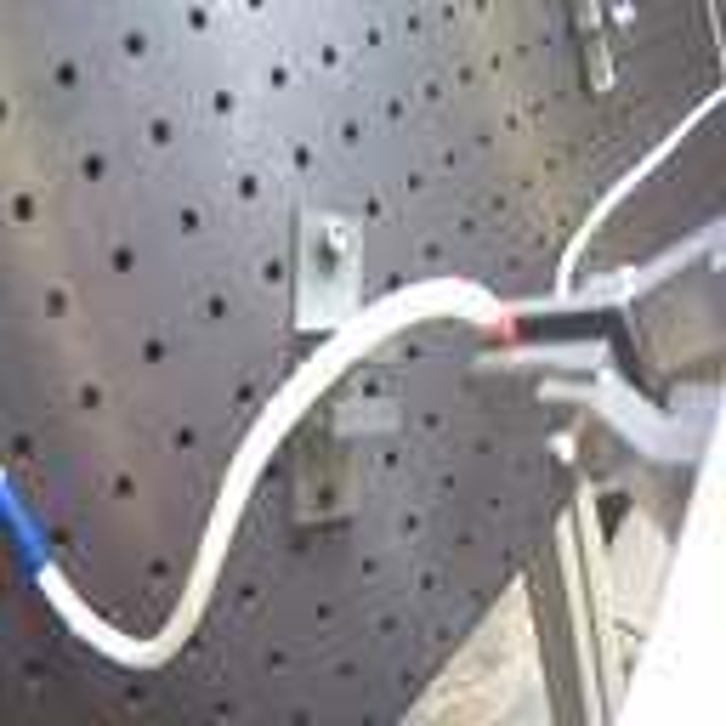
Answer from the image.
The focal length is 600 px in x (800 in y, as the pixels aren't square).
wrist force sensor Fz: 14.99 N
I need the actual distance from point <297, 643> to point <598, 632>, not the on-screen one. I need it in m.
0.251 m.

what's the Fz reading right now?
14.99 N

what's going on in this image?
A gripper at the right holds a white cable with coloured bands in front of a dark perforated metal board with metal brackets mounted on it.

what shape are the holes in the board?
They're round.

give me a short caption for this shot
Gripper holding a white cable by a pegboard

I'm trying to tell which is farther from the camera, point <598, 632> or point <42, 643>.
Point <598, 632>.

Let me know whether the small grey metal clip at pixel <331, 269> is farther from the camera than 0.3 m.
No.

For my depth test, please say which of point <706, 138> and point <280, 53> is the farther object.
Point <706, 138>.

